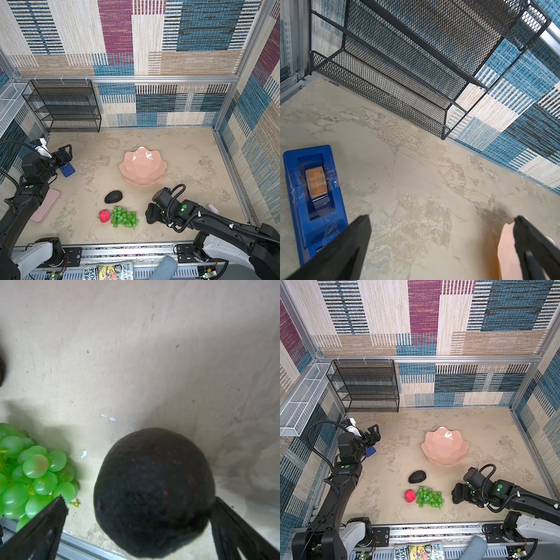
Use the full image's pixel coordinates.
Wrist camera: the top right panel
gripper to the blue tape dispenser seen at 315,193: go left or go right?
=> left
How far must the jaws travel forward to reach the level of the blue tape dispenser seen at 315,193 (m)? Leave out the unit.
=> 0.104
